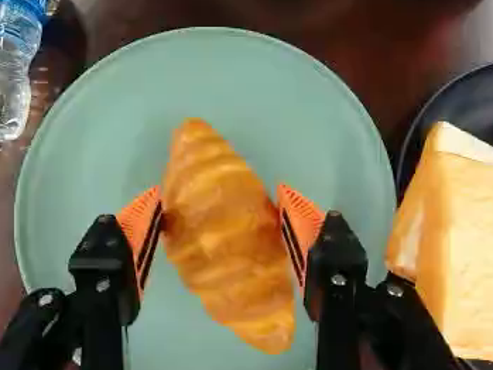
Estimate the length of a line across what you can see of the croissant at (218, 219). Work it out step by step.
True size ≈ 13.0 cm
Opposite edges: (197, 119), (245, 342)
Size in the image = sqrt((245 - 197)^2 + (342 - 119)^2) = 228 px
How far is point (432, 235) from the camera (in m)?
0.191
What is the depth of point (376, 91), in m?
0.274
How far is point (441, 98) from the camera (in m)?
0.258
